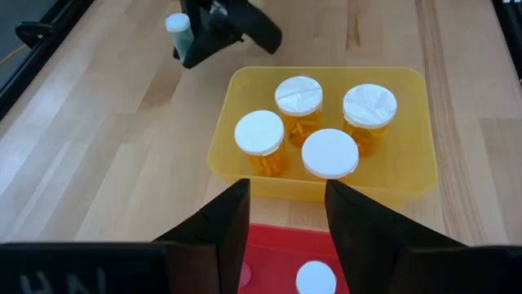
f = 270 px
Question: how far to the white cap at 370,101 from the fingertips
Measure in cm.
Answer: 16.4 cm

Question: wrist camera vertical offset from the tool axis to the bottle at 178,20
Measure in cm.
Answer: 9.3 cm up

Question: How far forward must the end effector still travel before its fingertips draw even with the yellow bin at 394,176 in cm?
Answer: 14.5 cm

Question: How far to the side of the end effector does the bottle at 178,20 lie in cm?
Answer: 11.2 cm to the left

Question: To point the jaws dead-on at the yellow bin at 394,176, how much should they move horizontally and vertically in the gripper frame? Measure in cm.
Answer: 12.2 cm to the right, then 6.1 cm down

